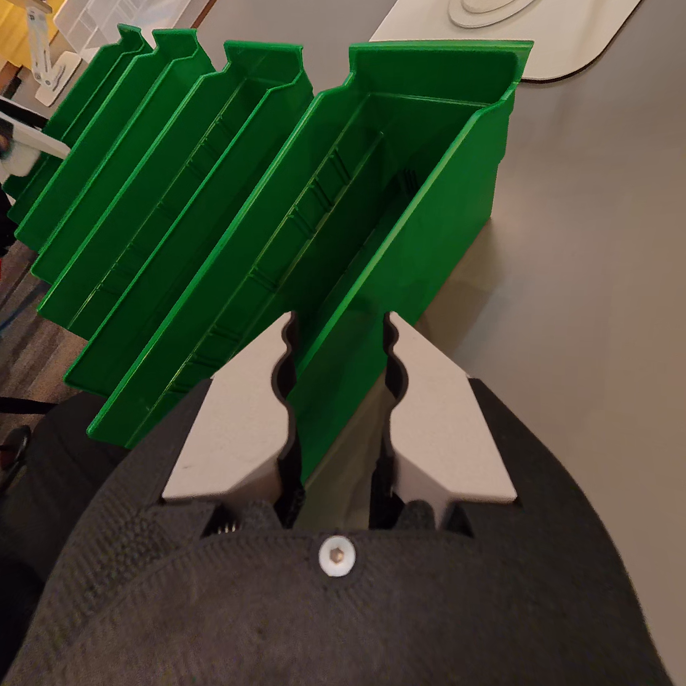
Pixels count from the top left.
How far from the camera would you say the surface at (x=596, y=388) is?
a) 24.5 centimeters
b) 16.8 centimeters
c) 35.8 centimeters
b

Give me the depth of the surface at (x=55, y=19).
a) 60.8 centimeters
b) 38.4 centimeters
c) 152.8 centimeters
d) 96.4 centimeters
a

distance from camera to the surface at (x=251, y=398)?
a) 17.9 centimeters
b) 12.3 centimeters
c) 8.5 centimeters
c

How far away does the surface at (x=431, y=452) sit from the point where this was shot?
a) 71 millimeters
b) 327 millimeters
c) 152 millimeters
a

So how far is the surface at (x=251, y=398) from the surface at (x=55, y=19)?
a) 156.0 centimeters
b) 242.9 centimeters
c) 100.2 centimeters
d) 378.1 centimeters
c

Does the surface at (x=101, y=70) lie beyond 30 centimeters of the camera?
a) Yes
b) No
a

